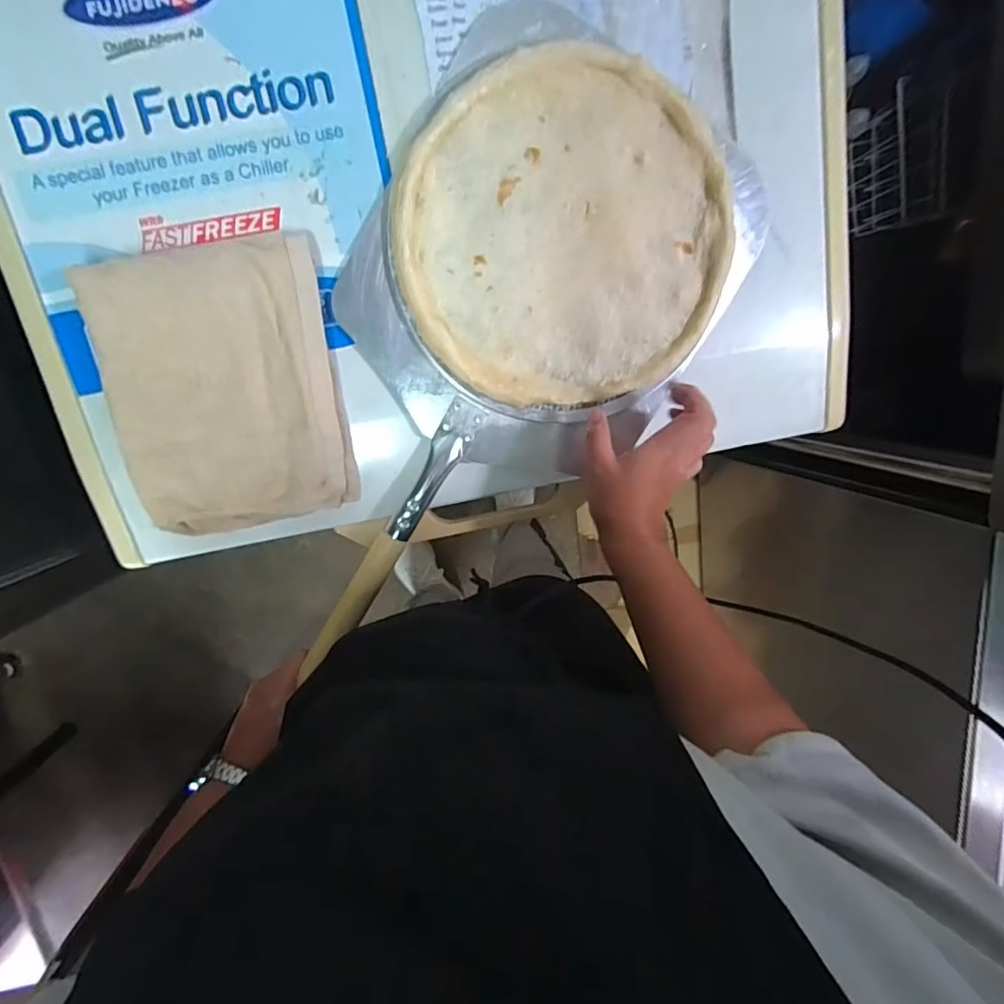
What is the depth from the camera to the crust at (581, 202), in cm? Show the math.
Edge pixels: (561, 40), (561, 407)
Real size across the line of sight ≈ 30.6 cm
Apparent size = 407 - 40 = 367 px
Focal length ≈ 510 px
Depth = focal length · real size / apparent size = 510 · 30.6 / 367 = 42.5 cm
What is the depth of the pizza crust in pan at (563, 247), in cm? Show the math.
Edge pixels: (560, 40), (560, 408)
Real size across the line of sight ≈ 31.4 cm
Apparent size = 408 - 40 = 368 px
Depth = focal length · real size / apparent size = 510 · 31.4 / 368 = 43.5 cm
